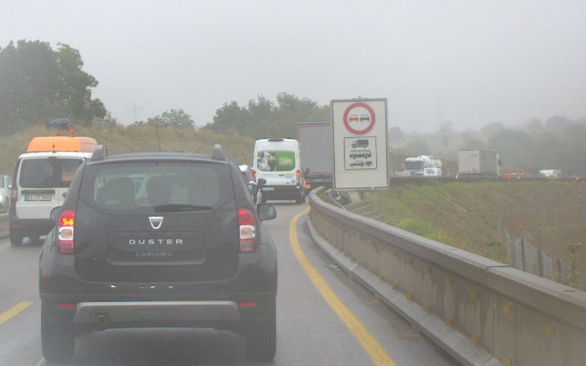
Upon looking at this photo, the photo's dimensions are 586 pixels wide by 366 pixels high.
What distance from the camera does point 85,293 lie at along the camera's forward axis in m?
14.0

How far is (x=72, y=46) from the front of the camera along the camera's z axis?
549 inches

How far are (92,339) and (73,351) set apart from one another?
17 cm

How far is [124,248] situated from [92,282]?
0.37m

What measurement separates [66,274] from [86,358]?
63cm

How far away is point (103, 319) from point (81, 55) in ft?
6.29

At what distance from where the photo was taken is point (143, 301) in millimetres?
14070

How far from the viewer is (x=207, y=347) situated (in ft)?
45.9

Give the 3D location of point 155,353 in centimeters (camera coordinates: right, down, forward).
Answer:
(-99, 122, 1397)

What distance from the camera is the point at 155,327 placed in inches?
552

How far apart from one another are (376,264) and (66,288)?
1035 cm

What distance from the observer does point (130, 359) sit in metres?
14.0

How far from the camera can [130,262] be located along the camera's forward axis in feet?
45.1

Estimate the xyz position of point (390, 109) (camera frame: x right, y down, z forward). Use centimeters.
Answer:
(215, -162, 4304)

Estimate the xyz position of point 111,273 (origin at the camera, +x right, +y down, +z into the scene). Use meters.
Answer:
(-1.31, 0.65, 13.98)

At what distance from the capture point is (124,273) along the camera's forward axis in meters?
13.9

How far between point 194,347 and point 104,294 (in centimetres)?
76

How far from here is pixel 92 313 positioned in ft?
45.8
